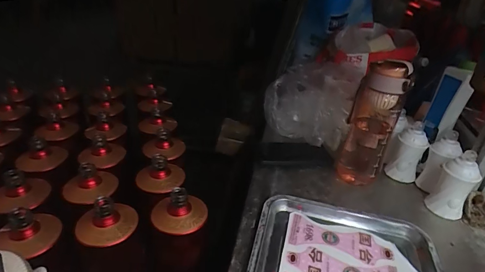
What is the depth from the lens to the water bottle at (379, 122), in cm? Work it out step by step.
Edge pixels: (395, 59), (348, 183)
Actual size across the view ≈ 24.4 cm
Size in pixels = √((395 − 348)² + (183 − 59)²) = 133 px
Focal length ≈ 320 px
Depth = focal length × actual size ÷ size in pixels = 320 × 24.4 ÷ 133 = 58.7 cm
